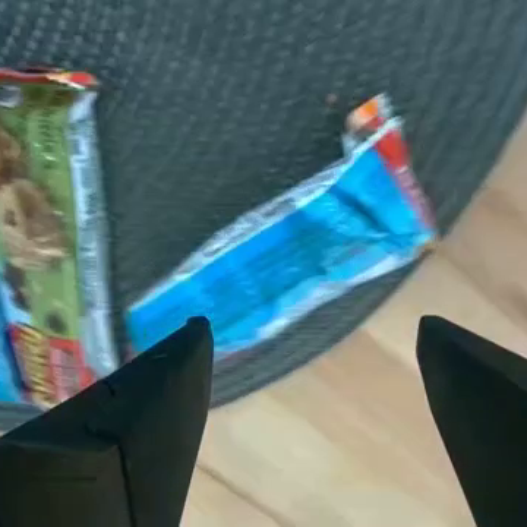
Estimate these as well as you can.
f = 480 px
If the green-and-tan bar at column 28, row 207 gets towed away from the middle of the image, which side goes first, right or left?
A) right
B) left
B

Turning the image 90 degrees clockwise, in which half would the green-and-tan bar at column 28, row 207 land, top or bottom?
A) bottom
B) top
B

